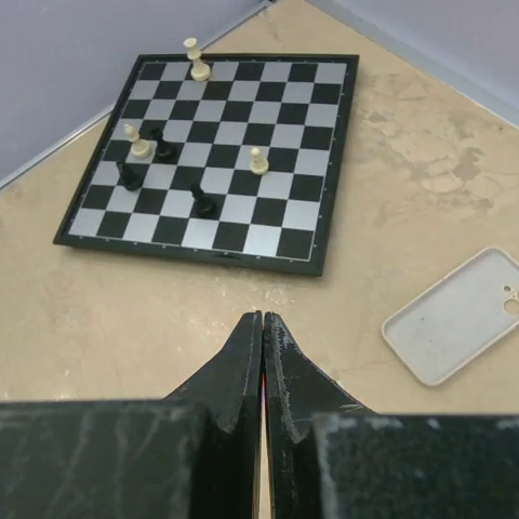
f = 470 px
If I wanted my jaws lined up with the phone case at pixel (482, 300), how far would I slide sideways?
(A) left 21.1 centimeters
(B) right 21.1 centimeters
B
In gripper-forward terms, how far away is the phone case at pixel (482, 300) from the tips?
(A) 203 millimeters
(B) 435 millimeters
A
